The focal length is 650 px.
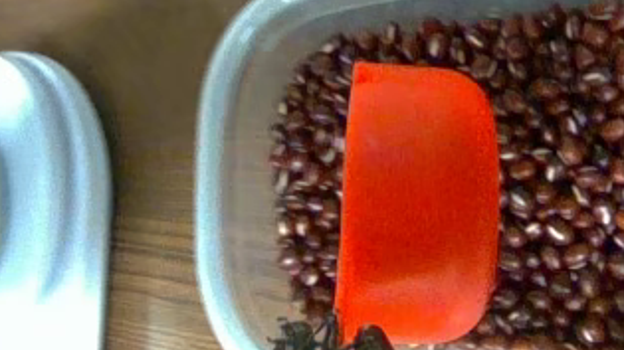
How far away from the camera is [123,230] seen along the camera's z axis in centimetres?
32.6

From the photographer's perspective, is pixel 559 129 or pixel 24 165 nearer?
pixel 559 129

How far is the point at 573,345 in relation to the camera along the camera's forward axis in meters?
0.167

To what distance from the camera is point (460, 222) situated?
100mm

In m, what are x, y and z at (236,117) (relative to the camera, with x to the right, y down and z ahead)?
(-0.022, -0.017, 0.192)

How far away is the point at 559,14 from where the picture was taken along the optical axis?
0.515ft

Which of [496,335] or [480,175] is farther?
[496,335]

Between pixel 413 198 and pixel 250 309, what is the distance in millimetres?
99

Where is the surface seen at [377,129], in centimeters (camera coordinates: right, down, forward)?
(1.1, -0.7, 10.3)

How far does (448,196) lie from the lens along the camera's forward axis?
0.330 feet

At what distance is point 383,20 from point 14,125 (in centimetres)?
21.1

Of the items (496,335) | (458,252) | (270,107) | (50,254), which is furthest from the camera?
(50,254)

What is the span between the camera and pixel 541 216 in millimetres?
170

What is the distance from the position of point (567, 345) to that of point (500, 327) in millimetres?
18

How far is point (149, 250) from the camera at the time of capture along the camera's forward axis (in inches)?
12.38

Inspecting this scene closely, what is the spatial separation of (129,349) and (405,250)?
0.255m

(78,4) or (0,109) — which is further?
(78,4)

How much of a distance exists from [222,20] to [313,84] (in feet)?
0.369

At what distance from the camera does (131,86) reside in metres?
0.326

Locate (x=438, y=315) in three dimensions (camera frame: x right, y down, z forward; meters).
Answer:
(0.020, 0.022, 0.101)

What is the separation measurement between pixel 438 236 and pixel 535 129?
8.3 centimetres

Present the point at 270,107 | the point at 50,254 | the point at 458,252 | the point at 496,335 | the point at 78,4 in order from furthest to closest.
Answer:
the point at 78,4 > the point at 50,254 > the point at 270,107 > the point at 496,335 > the point at 458,252

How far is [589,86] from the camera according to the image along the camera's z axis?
0.519ft
